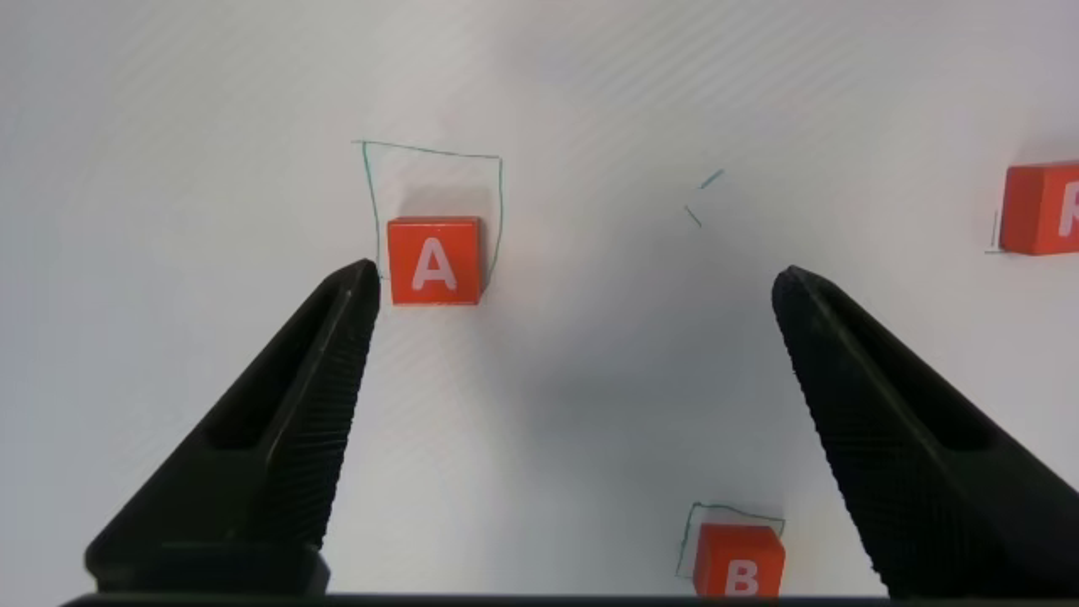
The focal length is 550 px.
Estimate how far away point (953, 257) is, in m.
0.197
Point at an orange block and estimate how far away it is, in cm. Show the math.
Position in the image: (739, 550)
Opposite edges: (697, 560), (783, 560)
Apparent size = 783 - 697 = 86 px
Real size ≈ 3.3 cm
Distance = focal length * real size / apparent size = 550 * 3.3 / 86 = 21.1 cm
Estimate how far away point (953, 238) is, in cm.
19.5
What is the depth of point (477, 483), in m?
0.223
